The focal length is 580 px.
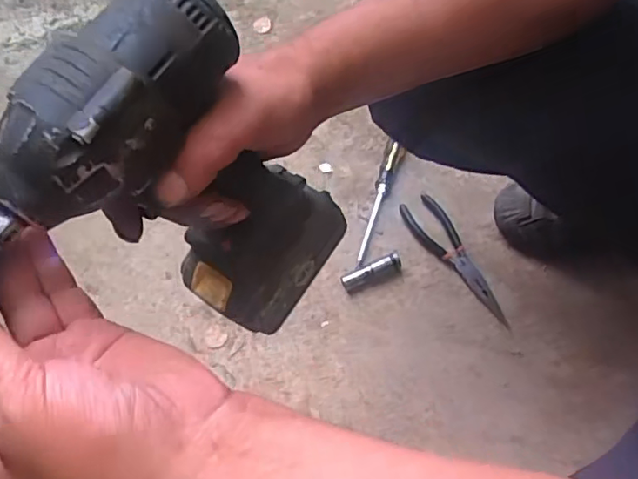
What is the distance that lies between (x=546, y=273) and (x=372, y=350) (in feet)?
0.805

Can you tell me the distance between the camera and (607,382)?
67.8 cm

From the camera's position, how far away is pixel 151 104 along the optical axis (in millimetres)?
245

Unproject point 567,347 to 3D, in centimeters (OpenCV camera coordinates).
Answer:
(29.9, 12.9, 69.6)

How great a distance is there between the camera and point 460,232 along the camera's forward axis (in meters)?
0.769

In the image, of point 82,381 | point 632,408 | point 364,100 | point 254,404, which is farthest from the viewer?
point 632,408

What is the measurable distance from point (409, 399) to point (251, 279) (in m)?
0.356

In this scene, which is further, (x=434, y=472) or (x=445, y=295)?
(x=445, y=295)

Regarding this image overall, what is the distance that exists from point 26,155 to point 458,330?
0.572 m

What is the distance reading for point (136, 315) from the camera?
28.00 inches

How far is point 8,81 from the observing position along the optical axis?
0.874m

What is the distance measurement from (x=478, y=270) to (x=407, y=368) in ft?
0.504

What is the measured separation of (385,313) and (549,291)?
20.9cm

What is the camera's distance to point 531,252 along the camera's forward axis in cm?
74.0

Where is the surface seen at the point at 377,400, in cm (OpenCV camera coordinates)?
(6.8, 18.6, 67.0)

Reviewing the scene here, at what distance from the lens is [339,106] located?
372mm

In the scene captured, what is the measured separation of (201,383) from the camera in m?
0.248

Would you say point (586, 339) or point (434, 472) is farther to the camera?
point (586, 339)

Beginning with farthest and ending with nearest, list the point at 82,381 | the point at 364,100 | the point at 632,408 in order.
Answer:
the point at 632,408, the point at 364,100, the point at 82,381

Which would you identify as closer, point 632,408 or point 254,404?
point 254,404

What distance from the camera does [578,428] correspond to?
0.655m

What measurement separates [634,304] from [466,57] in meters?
0.493

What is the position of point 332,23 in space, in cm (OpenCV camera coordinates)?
(0.8, -12.9, 34.4)
